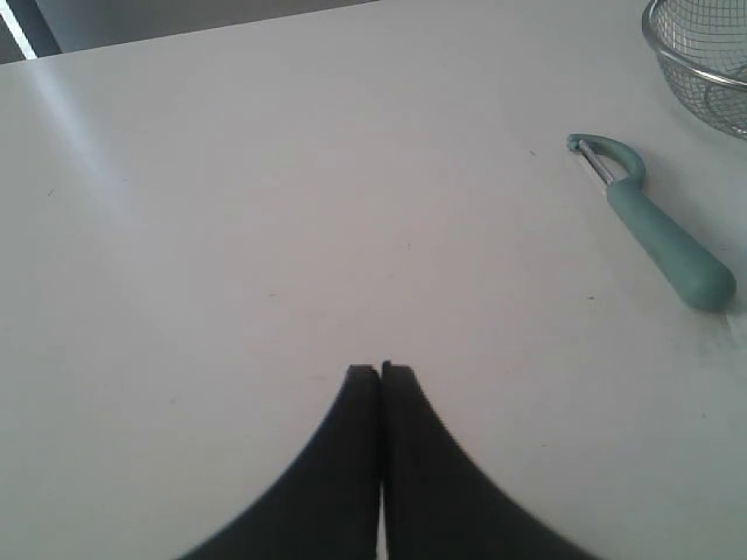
Q1. How far to the side of the end effector does the peeler at 658,228 lie?
A1. right by 15.1 centimeters

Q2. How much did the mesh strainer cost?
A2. Can't tell from the photo.

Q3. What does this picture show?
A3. A dark gripper reaches over a mostly bare, pale tabletop, with a green-handled peeler and part of a wire mesh strainer on the right.

Q4. Measured only along the gripper's pointing direction, how far away from the fingertips is the peeler at 658,228?
A4. 19.2 centimeters

